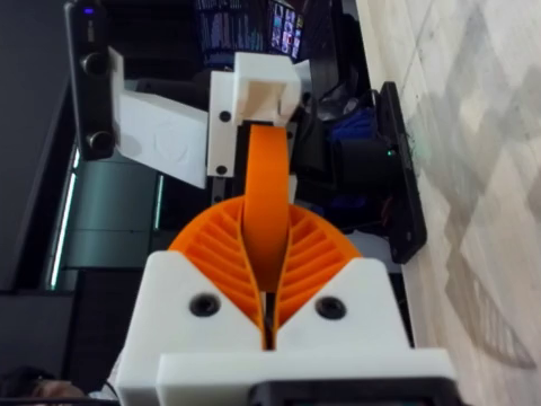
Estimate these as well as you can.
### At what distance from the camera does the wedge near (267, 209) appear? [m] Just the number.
0.148

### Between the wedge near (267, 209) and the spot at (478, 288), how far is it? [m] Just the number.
0.237

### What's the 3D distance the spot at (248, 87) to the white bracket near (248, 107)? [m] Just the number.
0.015

